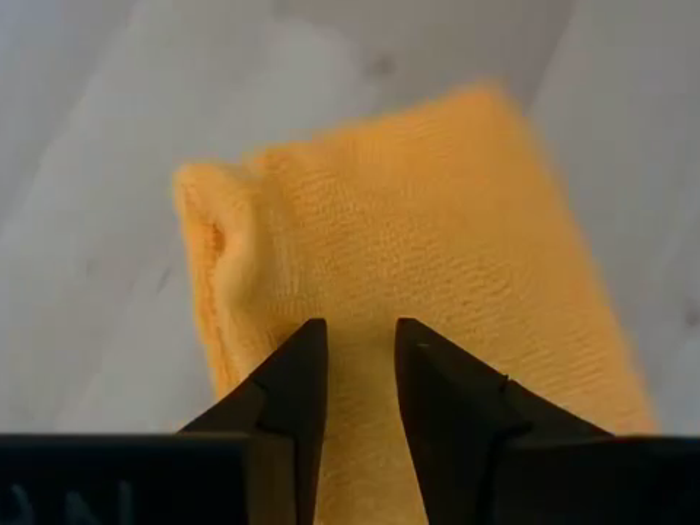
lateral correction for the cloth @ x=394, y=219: right
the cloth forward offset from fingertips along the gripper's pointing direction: 3.1 centimetres
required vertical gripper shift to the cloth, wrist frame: 2.3 centimetres up
